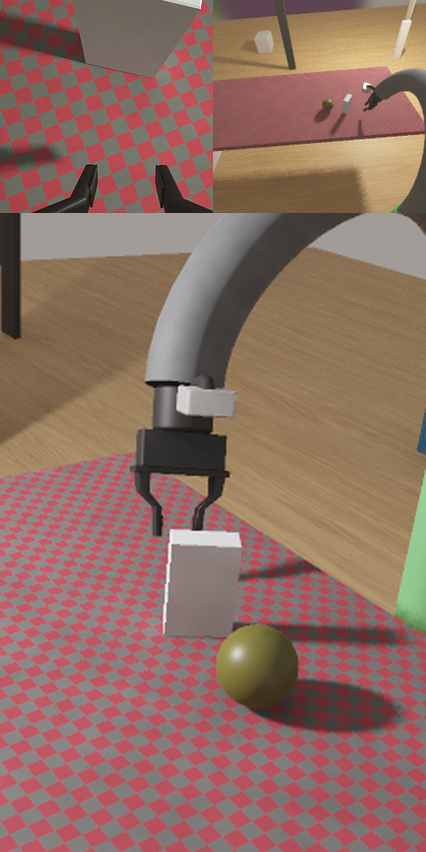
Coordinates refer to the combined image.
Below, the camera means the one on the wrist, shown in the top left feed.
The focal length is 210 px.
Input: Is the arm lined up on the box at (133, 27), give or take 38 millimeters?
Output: no
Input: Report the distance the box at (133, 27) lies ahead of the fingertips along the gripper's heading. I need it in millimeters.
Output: The forward distance from the fingertips along the tool axis to the box at (133, 27) is 14 millimeters.
